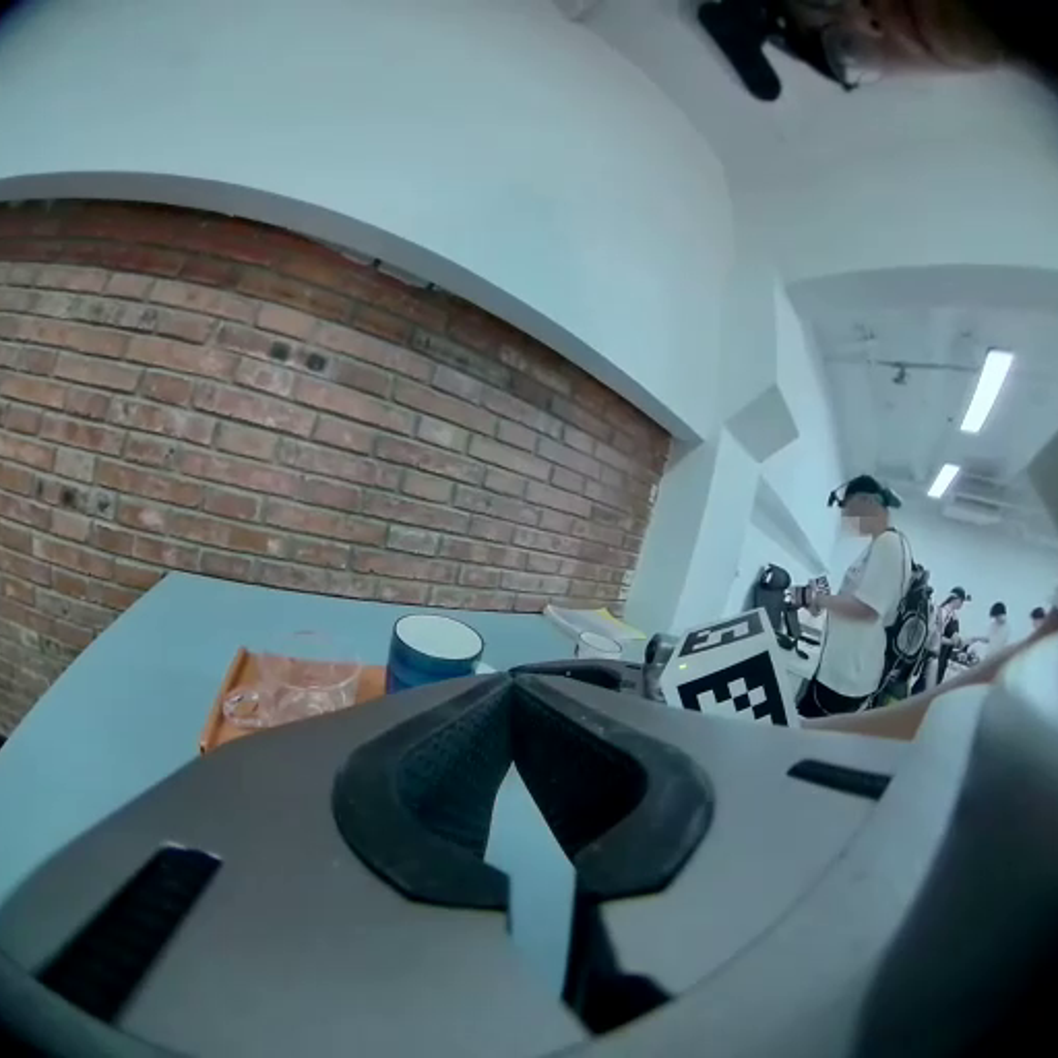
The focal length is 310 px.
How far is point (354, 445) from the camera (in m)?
0.557
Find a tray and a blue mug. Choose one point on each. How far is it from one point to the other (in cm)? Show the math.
Tray: at (242, 670), depth ~ 21.9 cm
Blue mug: at (430, 647), depth ~ 22.6 cm
Difference in the image plane ~ 18.4 cm
Depth difference = 22.6 - 21.9 = 0.7 cm
Total distance = sqrt(difference in the image plane**2 + depth difference**2) = sqrt(18.4**2 + 0.7**2) = 18.4 cm
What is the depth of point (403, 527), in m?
0.635
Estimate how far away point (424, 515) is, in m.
0.652
